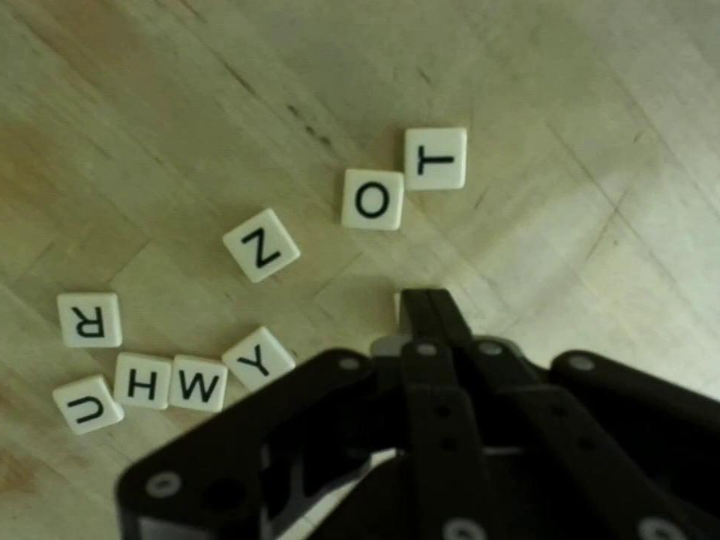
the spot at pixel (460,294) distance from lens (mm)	191
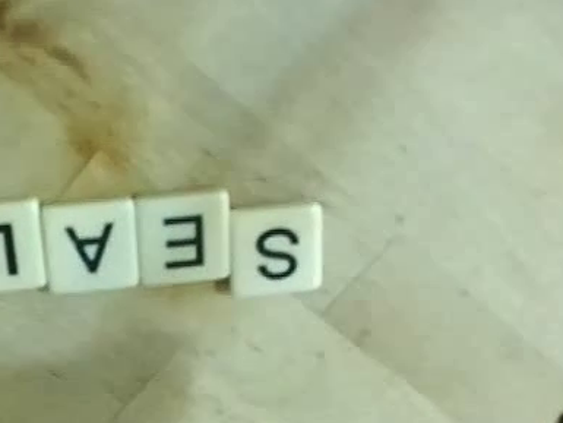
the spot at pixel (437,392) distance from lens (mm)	248
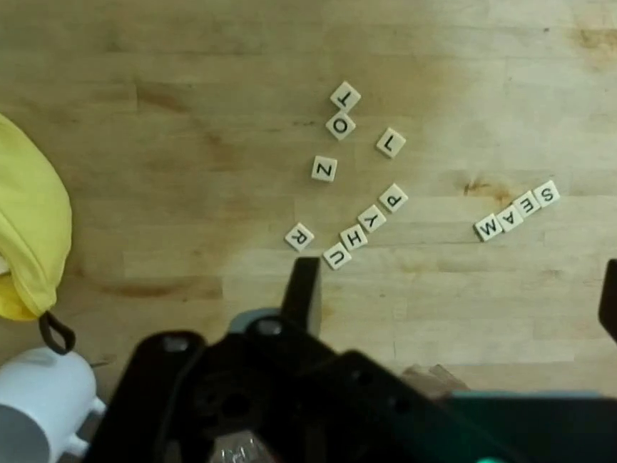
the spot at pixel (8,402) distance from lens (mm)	396
